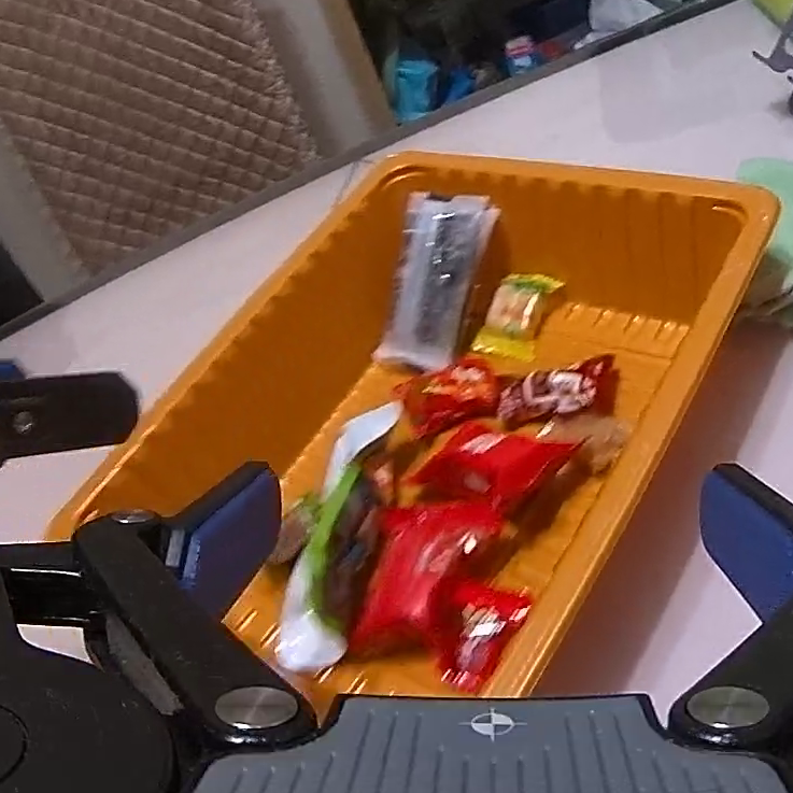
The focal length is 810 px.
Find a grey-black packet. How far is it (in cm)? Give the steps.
Pixel: (437, 271)
Endpoints: (406, 367), (458, 194)
Size in pixels = sqrt((458 - 406)^2 + (367 - 194)^2) = 181 px
Actual size ≈ 8.8 cm
Distance from the camera = focal length * actual size / size in pixels = 810 * 8.8 / 181 = 39.4 cm
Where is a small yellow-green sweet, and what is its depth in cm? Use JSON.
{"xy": [515, 312], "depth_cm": 38.6}
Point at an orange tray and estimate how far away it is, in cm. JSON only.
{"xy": [236, 335], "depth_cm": 35.4}
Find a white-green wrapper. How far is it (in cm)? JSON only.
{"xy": [333, 539], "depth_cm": 29.3}
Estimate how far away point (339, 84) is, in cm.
138.4
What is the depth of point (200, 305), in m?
0.503
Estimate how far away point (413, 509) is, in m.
0.304
